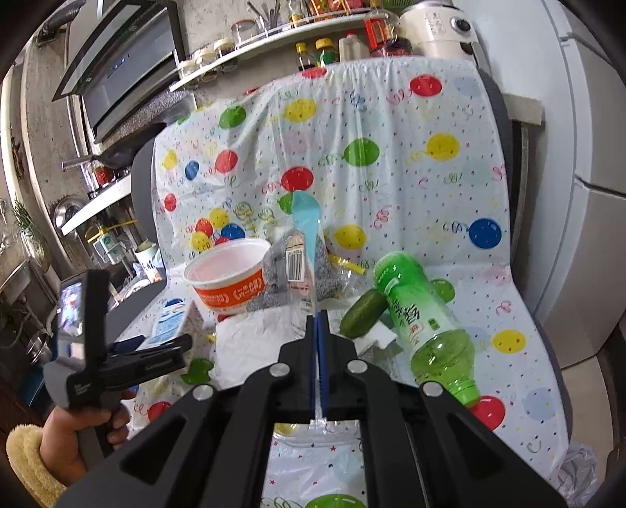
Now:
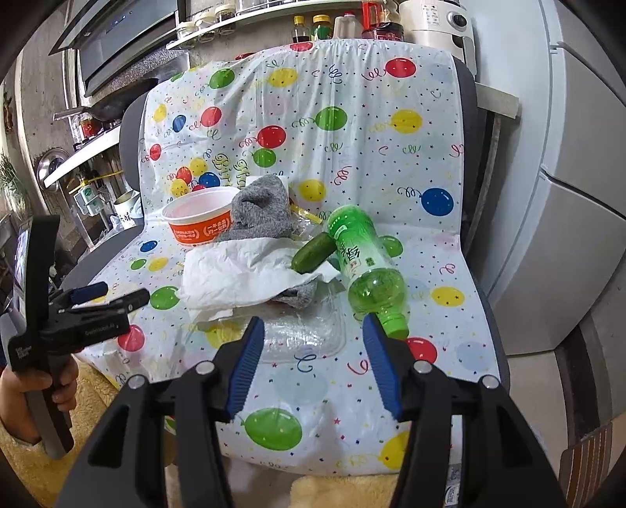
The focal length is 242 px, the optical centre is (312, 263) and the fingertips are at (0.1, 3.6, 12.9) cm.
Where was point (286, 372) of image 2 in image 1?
[347, 455]
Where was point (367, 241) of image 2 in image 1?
[426, 296]
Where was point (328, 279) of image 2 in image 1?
[385, 345]
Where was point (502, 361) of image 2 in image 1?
[567, 402]
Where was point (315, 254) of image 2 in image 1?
[367, 317]
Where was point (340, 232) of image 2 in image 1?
[391, 287]
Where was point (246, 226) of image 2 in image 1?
[282, 289]
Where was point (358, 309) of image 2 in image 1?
[419, 374]
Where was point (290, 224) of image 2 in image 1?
[334, 283]
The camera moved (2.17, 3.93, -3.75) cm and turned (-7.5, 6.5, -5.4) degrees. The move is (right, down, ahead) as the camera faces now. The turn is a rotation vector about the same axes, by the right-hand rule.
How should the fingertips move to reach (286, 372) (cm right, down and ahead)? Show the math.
Match in image 1: (347, 455)
Lens distortion: too large to triangulate
Depth by eye ≈ 21.8 cm
Right of the camera ≈ -2.5 cm
Down from the camera ≈ 10.7 cm
From the fingertips = (right, down, depth) - fingertips = (-2.5, 10.7, 21.8) - (0.1, 3.6, 12.9) = (-2.6, 7.1, 8.9) cm
Would the fingertips close on that exact spot? no
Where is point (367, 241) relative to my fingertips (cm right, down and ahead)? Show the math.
Match in image 1: (426, 296)
Lens distortion: too large to triangulate
Depth by eye ≈ 27.9 cm
Right of the camera ≈ 6.5 cm
Down from the camera ≈ -2.7 cm
From the fingertips = (right, down, depth) - fingertips = (6.5, -2.7, 27.9) - (0.1, 3.6, 12.9) = (6.4, -6.3, 15.0) cm
Would the fingertips close on that exact spot? no
